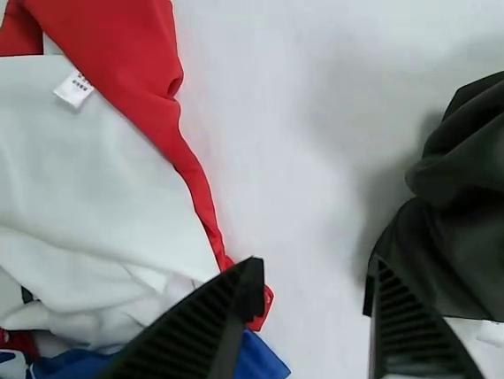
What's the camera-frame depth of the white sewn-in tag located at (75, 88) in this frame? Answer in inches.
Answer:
7.9
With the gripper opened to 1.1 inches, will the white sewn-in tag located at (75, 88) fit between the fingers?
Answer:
Yes.
